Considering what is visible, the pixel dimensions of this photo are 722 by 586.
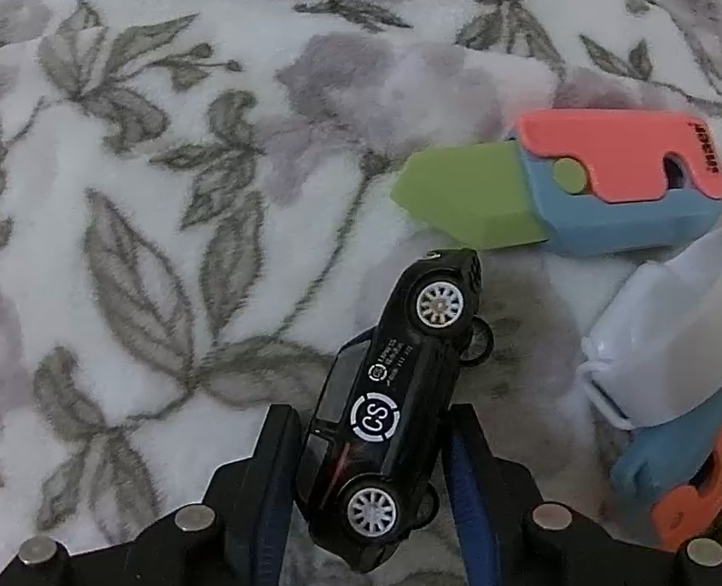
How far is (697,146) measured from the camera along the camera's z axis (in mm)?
134

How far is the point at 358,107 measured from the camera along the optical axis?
0.149m

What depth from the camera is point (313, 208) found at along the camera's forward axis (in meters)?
0.143

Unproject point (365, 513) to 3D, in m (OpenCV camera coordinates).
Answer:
(0.001, 0.045, 0.100)

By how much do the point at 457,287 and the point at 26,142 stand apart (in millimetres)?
142

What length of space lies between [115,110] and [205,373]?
0.087 metres

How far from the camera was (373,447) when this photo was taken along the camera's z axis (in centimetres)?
10.2

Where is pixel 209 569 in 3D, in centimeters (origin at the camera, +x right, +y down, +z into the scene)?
(-2.4, 4.3, 7.2)

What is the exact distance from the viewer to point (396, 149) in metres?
0.147

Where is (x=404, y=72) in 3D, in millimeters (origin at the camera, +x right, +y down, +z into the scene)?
(13, -68, 151)

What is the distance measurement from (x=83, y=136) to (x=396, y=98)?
98 mm

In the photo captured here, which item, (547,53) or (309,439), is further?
(547,53)

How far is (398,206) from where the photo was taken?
144 mm

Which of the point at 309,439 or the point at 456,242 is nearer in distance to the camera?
the point at 309,439

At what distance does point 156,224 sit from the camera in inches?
5.45

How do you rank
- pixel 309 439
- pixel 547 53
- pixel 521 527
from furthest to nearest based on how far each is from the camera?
pixel 547 53 > pixel 309 439 > pixel 521 527

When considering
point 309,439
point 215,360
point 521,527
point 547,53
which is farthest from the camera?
point 547,53

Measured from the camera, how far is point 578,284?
0.469ft

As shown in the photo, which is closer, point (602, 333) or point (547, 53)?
point (602, 333)

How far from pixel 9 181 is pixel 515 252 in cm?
15.8

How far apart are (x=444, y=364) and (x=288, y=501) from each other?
1.70 inches

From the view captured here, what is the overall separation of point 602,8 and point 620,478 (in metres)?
0.168

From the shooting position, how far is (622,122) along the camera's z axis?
0.441 ft
